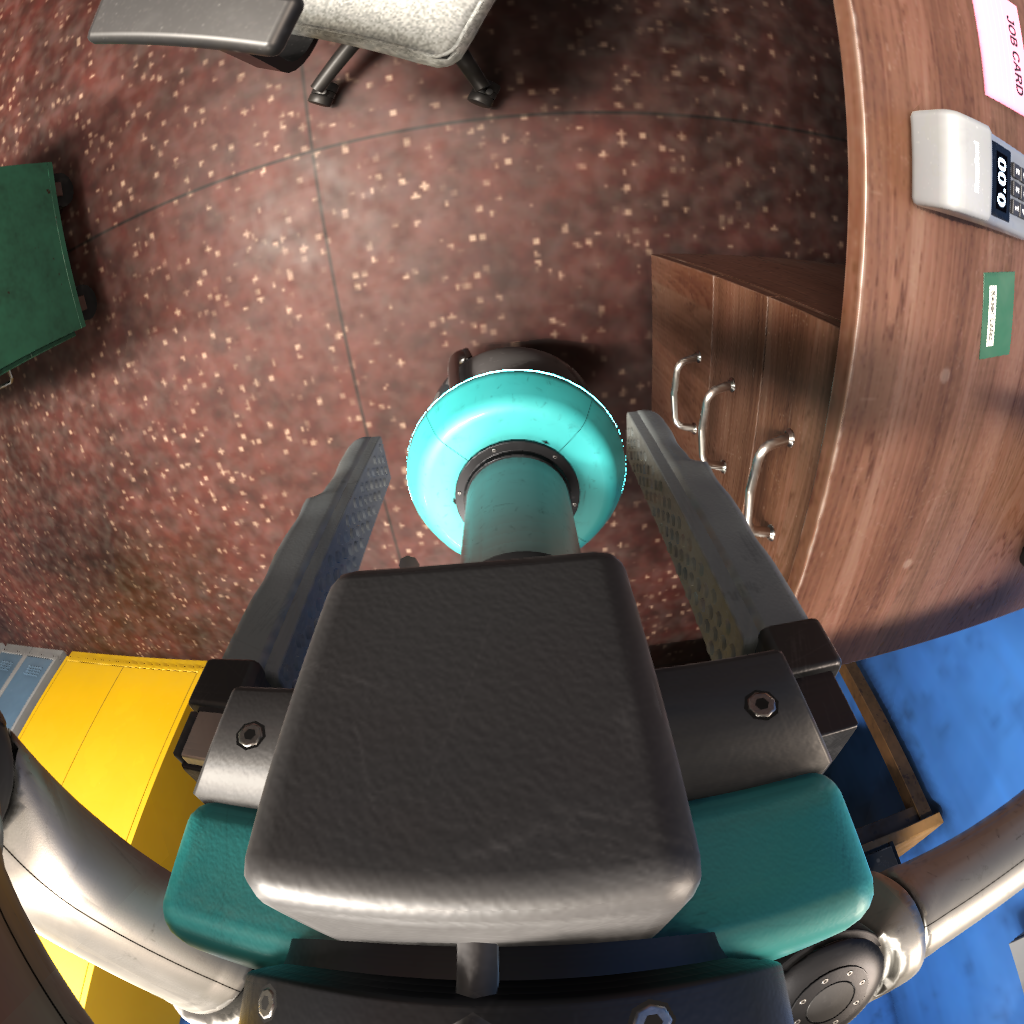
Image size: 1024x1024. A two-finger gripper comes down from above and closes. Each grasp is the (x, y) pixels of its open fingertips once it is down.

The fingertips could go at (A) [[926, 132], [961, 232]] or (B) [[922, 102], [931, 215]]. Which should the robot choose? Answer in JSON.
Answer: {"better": "B", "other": "finger_hits_object"}

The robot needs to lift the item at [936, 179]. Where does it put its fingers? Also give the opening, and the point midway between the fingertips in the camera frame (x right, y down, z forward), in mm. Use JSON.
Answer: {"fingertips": [[924, 105], [941, 218]], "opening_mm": 90, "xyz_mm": [312, -259, 216]}

